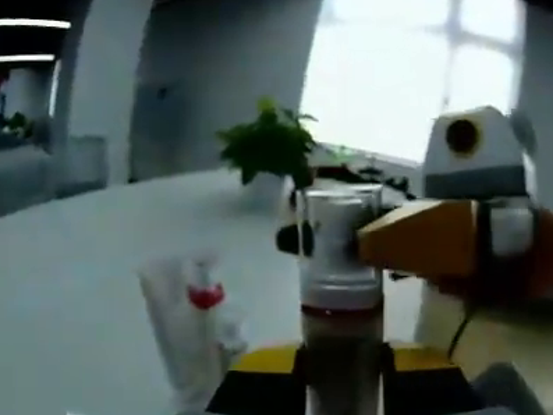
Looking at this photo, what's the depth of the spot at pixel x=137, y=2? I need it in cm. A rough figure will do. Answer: 204
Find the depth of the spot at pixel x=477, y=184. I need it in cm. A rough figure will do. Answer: 15
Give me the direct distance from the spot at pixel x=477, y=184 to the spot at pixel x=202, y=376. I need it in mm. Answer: 333
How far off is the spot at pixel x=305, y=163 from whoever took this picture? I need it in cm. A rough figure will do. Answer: 104
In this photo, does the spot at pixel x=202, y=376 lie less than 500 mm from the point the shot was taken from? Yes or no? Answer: Yes.
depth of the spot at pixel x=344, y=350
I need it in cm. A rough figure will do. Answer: 9
